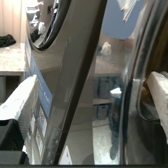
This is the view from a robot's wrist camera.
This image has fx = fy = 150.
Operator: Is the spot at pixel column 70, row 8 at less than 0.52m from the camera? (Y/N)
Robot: Y.
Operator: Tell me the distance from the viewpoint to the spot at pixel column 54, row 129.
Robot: 44.4cm.
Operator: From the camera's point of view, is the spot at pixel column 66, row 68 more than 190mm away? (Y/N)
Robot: Y.
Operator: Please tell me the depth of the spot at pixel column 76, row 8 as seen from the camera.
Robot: 28.5cm.
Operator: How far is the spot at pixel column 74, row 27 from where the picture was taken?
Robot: 30.2cm.
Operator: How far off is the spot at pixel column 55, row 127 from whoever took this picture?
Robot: 43.5cm.
